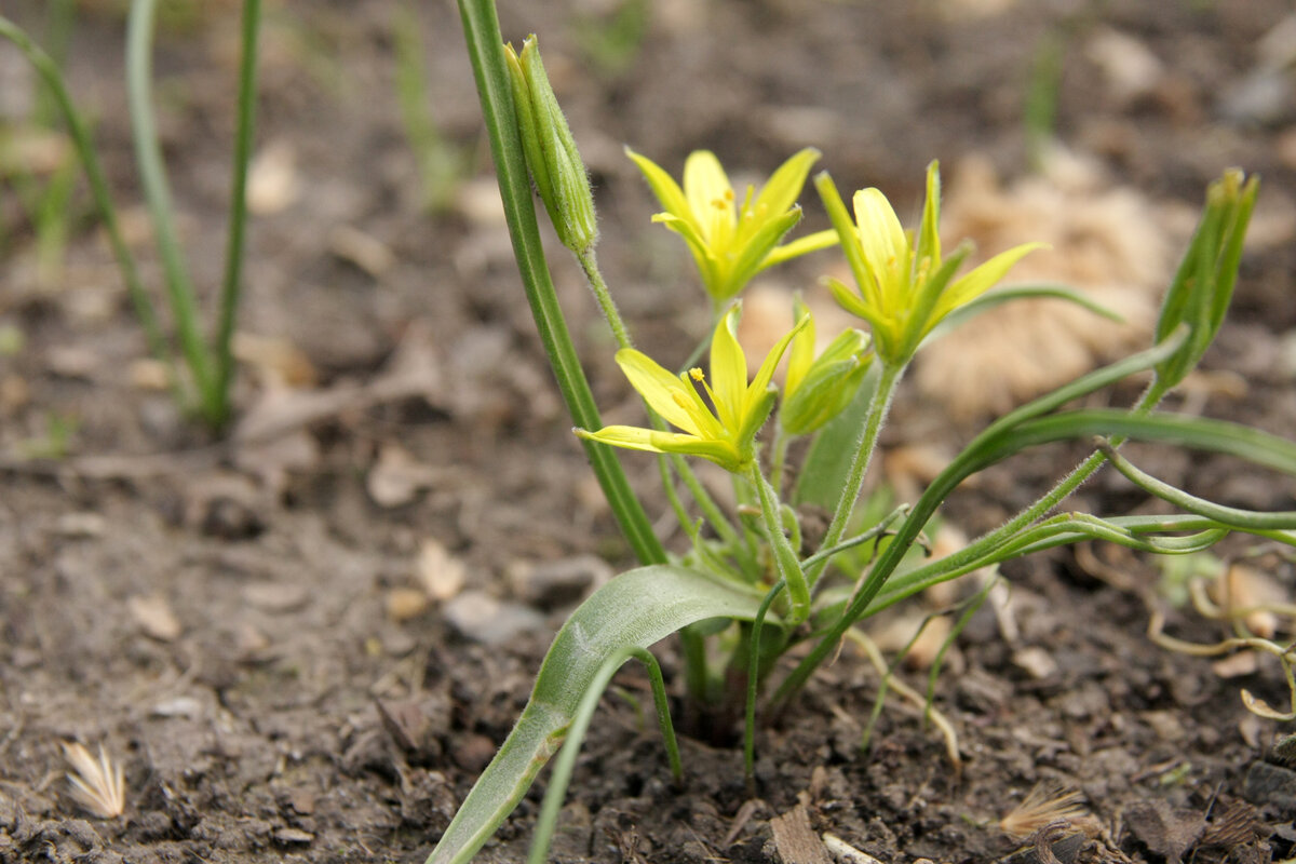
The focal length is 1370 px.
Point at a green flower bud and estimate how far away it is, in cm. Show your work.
Location: (1205, 274)
Edge pixels: (1166, 389), (1239, 171)
Size in the image = sqrt((1239 - 1166)**2 + (389 - 171)**2) = 230 px
Real size ~ 1.8 cm
Depth = focal length * real size / size in the image = 1370 * 1.8 / 230 = 10.7 cm
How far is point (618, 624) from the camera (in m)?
0.122
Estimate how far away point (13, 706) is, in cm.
15.3
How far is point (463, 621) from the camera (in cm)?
17.0
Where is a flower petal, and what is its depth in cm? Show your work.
Location: (666, 443)
Edge pixels: (575, 430), (740, 456)
Size in the image = sqrt((740 - 575)**2 + (456 - 430)**2) = 167 px
Real size ~ 1.4 cm
Depth = focal length * real size / size in the image = 1370 * 1.4 / 167 = 11.5 cm
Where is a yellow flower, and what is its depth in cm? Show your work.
Location: (692, 410)
Edge pixels: (581, 436), (804, 323)
Size in the image = sqrt((804 - 581)**2 + (436 - 323)**2) = 250 px
Real size ~ 2.2 cm
Depth = focal length * real size / size in the image = 1370 * 2.2 / 250 = 12.1 cm
